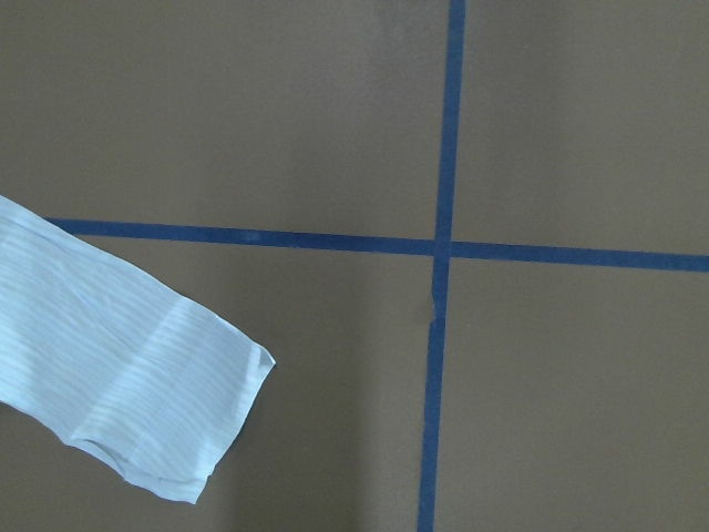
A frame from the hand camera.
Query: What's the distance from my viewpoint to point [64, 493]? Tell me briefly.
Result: In camera coordinates, point [64, 493] has a depth of 34 centimeters.
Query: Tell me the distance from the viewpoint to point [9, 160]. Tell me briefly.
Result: Seen from the camera, point [9, 160] lies at a depth of 34 centimeters.
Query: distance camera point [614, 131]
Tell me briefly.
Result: In camera coordinates, point [614, 131] has a depth of 31 centimeters.
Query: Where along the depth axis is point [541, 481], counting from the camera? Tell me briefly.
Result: In camera coordinates, point [541, 481] has a depth of 31 centimeters.
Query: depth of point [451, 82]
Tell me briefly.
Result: Point [451, 82] appears at a camera distance of 31 centimeters.
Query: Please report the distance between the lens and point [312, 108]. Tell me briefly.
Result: The camera is separated from point [312, 108] by 32 centimeters.
